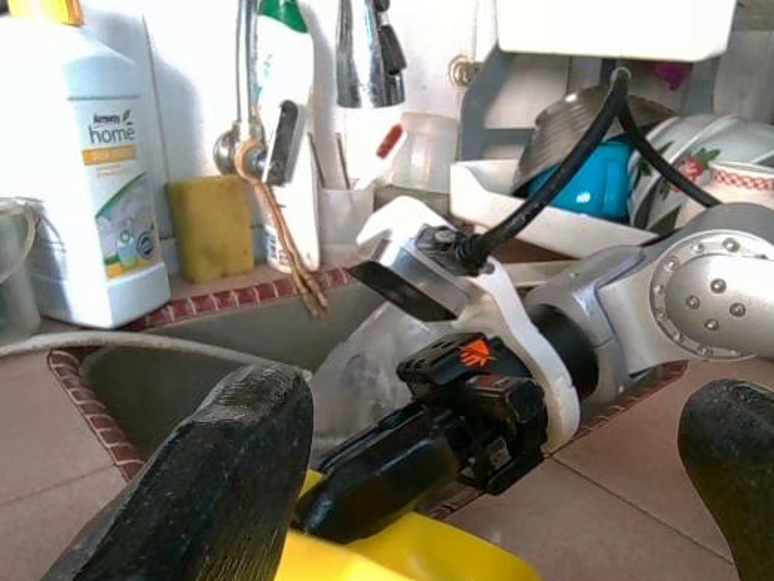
If something struck the yellow sponge on its left as seen in the photo, would the yellow sponge move toward the middle or the edge of the frame?
=> the middle
Which image direction, left or right, takes a centred tool toward the yellow sponge?
=> left
